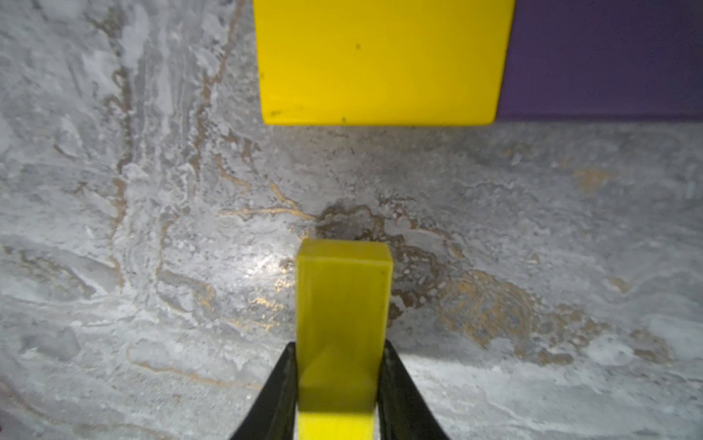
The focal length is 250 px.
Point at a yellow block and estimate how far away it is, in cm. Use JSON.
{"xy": [342, 271], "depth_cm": 7.4}
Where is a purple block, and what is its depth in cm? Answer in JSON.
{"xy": [601, 58], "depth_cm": 5.7}
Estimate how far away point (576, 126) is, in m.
0.075
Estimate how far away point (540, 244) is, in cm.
8.6
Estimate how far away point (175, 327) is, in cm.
10.9
